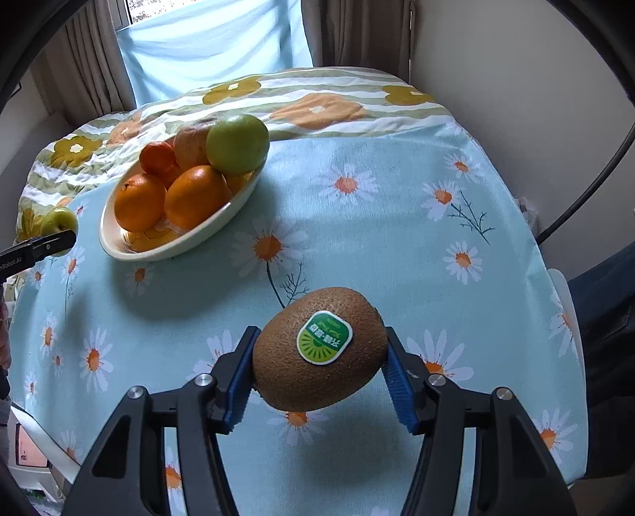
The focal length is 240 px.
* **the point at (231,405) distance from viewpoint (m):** 0.067
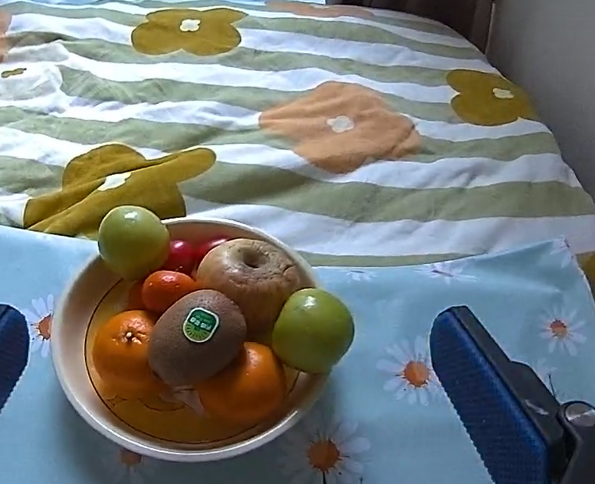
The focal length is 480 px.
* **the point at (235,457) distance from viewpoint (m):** 0.302
